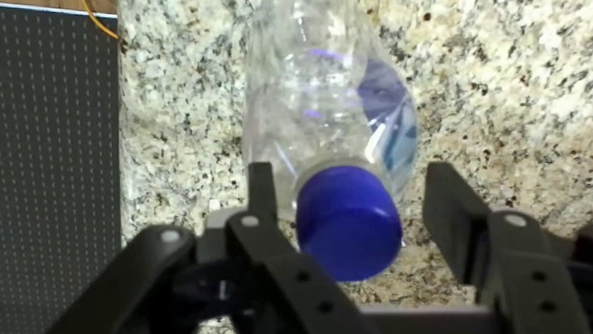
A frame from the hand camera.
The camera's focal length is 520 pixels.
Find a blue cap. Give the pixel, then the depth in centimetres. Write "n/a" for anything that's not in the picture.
column 348, row 222, 14.2 centimeters

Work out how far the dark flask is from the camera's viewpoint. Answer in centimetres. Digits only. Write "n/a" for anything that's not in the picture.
n/a

